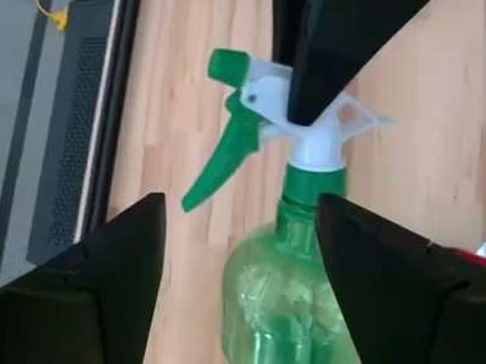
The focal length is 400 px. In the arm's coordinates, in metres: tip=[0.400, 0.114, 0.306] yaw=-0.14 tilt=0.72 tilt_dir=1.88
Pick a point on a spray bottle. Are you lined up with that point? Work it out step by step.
Spray bottle: at (285, 277)
Spot straight below the gripper: (297, 235)
Error right in the image ≈ -0.007 m
Error up in the image ≈ -0.019 m
Image right, in the arm's axes = (cos(yaw), sin(yaw)) = (cos(-0.14), sin(-0.14)) = (0.990, -0.140)
Image up, in the arm's axes = (-sin(yaw), cos(yaw)) = (0.140, 0.990)
Move = error right × image right + error up × image up = -0.007 × (0.990, -0.140) + (-0.019) × (0.140, 0.990) = (-0.010, -0.018) m
Goal = tip + move = (0.400, 0.114) + (-0.010, -0.018) = (0.390, 0.096) m
Distance to move = √((-0.010)² + (-0.018)²) = 0.021 m
Lined up (within 0.02 m)? 0.021 ≥ 0.02, so no
